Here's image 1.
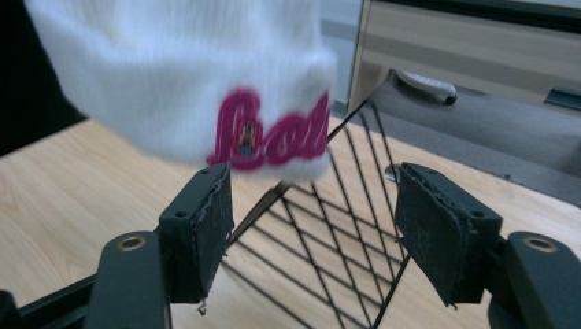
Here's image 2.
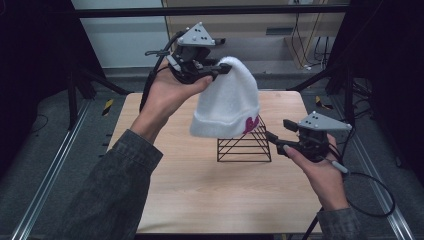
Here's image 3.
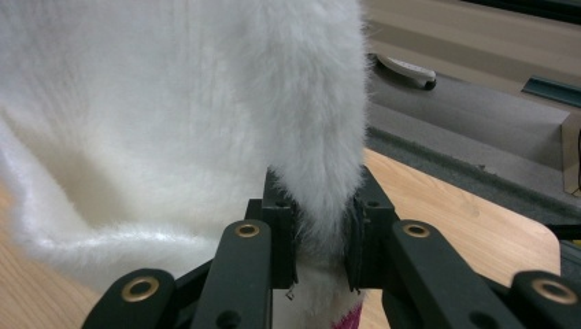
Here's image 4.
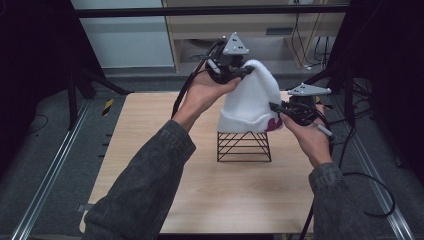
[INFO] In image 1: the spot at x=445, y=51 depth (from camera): 127.6 cm
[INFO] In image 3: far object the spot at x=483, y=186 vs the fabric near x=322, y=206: the spot at x=483, y=186
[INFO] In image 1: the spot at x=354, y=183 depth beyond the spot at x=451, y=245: 38.9 cm
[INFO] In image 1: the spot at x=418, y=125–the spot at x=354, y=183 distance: 135.6 cm
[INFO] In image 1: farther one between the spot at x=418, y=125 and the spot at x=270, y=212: the spot at x=418, y=125
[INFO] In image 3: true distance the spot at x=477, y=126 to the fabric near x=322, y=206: 174.2 cm
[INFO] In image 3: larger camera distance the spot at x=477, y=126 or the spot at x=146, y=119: the spot at x=477, y=126
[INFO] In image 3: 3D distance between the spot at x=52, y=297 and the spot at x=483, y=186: 141.4 cm
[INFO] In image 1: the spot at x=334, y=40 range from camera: 151.9 cm
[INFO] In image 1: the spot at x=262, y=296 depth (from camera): 32.5 cm
